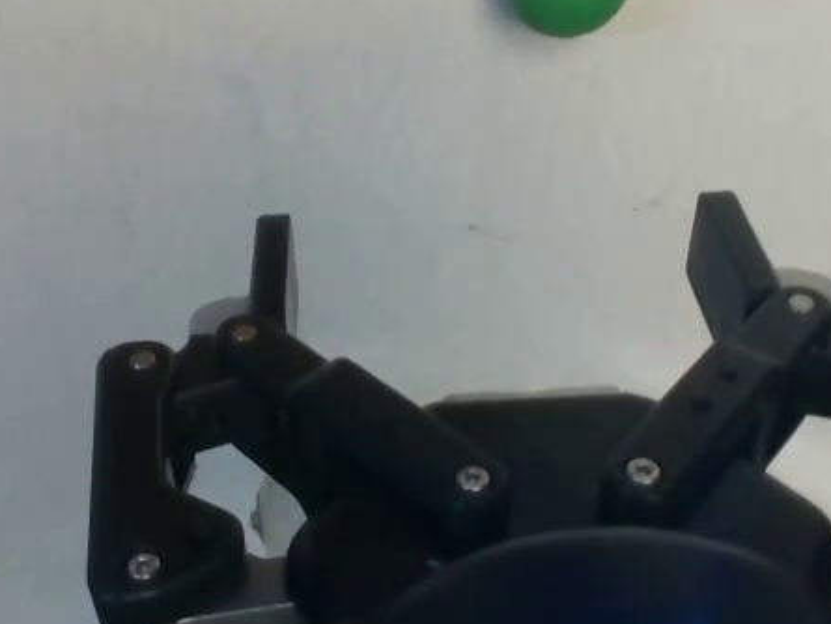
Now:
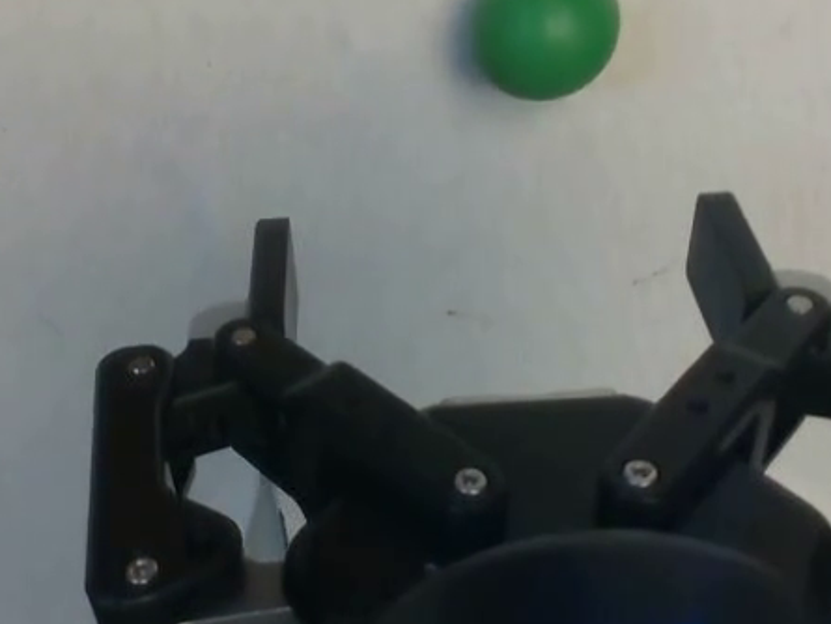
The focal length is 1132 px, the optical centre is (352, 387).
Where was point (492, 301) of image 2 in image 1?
[508, 217]
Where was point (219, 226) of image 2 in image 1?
[275, 135]
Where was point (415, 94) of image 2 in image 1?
[454, 26]
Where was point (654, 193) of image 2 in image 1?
[656, 127]
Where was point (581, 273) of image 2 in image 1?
[588, 196]
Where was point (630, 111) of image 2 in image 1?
[639, 52]
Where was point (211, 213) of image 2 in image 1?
[270, 123]
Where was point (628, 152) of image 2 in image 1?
[635, 89]
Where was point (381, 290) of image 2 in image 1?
[412, 201]
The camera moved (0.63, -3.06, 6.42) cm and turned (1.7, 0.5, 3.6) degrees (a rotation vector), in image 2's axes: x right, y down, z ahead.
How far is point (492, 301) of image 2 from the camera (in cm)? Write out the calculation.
Match in image 1: (508, 217)
Lens distortion: small
Corrected for the turn = (508, 217) rotated by (-1.7, -0.5, -3.6) degrees = (487, 242)
Shift in y = 242 − 301 = -59 px
Pixels from centre = 242 − 387 = -145 px
Depth = (focal length × move down − pixels from centre × move ahead) ÷ shift = (1132 × (-3.06) − (-145) × 6.42) ÷ (-59) = (-3463.92 − (-930.9)) ÷ (-59) = -2533.02 ÷ (-59) = 42.9 cm
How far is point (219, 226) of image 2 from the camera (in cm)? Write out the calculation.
Match in image 1: (275, 135)
Lens distortion: small
Corrected for the turn = (275, 135) rotated by (-1.7, -0.5, -3.6) degrees = (251, 175)
Shift in y = 175 − 226 = -51 px
Pixels from centre = 175 − 387 = -212 px
Depth = (focal length × move down − pixels from centre × move ahead) ÷ shift = (1132 × (-3.06) − (-212) × 6.42) ÷ (-51) = (-3463.92 − (-1361.04)) ÷ (-51) = -2102.88 ÷ (-51) = 41.2 cm
